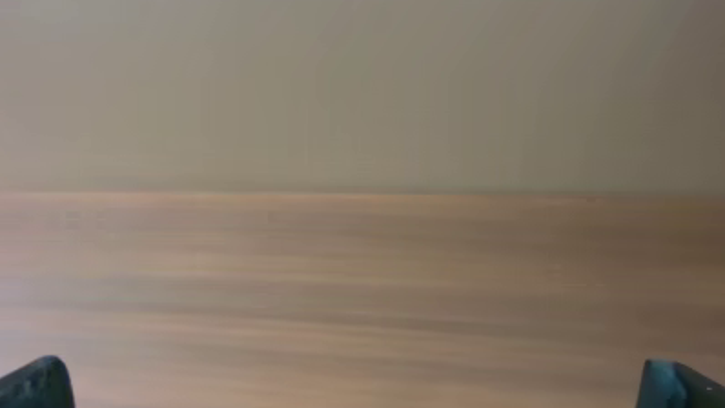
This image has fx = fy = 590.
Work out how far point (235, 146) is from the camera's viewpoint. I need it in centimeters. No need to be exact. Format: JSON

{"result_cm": 66}

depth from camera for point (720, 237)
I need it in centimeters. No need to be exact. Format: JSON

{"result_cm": 50}

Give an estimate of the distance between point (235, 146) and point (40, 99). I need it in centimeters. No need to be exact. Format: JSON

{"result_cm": 24}

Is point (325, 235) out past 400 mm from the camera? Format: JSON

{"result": true}

